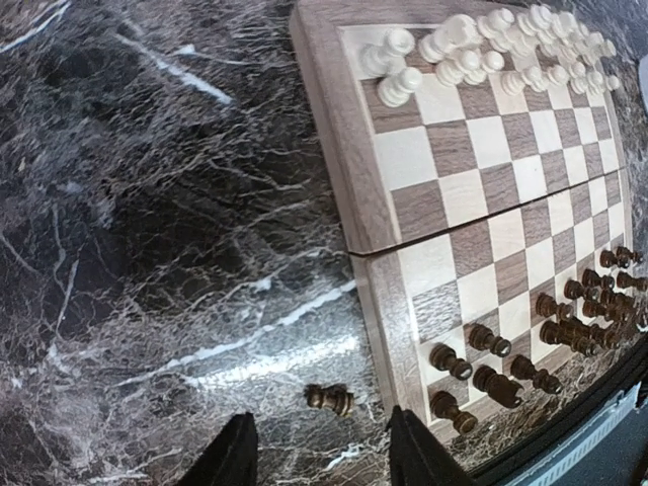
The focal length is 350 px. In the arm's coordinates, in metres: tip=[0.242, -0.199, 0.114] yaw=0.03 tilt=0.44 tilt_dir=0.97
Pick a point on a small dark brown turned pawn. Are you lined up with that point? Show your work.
Small dark brown turned pawn: at (443, 405)
Where the gripper would land: (274, 329)
Error right in the picture ≈ 0.094 m
Error up in the picture ≈ -0.052 m
Picture right, in the arm's axes = (cos(yaw), sin(yaw)) = (cos(0.03), sin(0.03)) = (1.000, 0.030)
Picture up, in the arm's axes = (-sin(yaw), cos(yaw)) = (-0.030, 1.000)
Move = error right · picture right + error up · picture up = 0.094 · (1.000, 0.030) + (-0.052) · (-0.030, 1.000) = (0.096, -0.049) m
Target = tip + move = (0.242, -0.199) + (0.096, -0.049) = (0.338, -0.248) m
Distance to move = √(0.096² + (-0.049)²) = 0.108 m
Lined up (within 0.02 m)? 0.108 ≥ 0.02, so no
